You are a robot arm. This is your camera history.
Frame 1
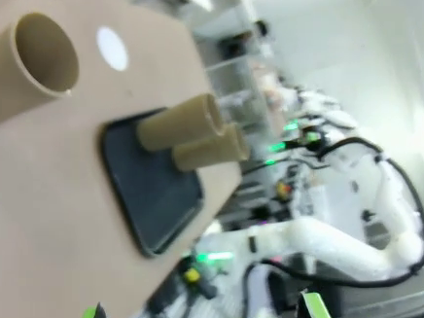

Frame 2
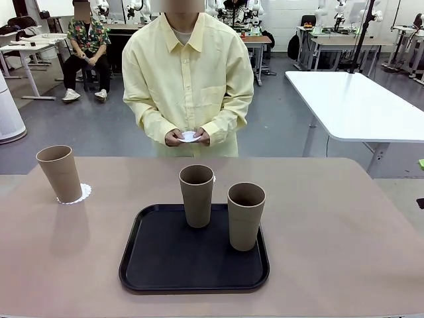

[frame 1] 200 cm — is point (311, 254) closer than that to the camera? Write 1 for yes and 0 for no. 1
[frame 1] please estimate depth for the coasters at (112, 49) 69.7 cm
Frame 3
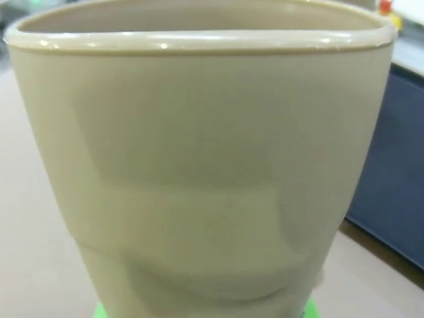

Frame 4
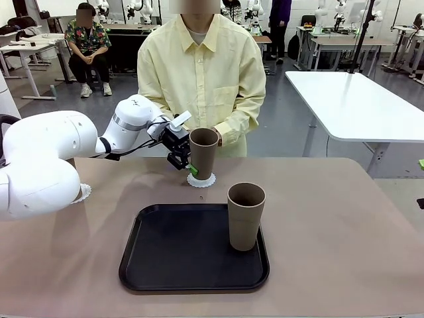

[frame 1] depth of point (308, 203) 278.5 cm
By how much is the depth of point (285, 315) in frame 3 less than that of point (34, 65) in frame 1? 24.5 cm
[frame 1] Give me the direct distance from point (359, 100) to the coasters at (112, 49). 482.3 cm
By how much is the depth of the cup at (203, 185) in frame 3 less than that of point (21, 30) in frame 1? 23.4 cm
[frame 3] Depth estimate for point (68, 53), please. 4.5 cm
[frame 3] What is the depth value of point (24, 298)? 21.4 cm
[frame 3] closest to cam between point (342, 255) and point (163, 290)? point (163, 290)
